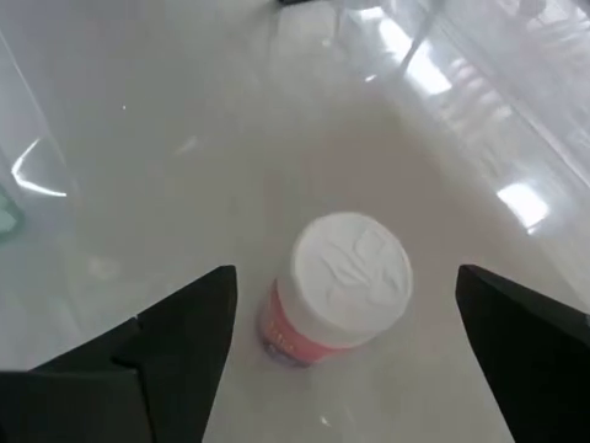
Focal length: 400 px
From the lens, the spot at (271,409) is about one hundred sixty-six millimetres away.
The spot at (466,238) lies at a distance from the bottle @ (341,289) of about one hundred forty-five millimetres.
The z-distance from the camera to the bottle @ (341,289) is one hundred eight millimetres.
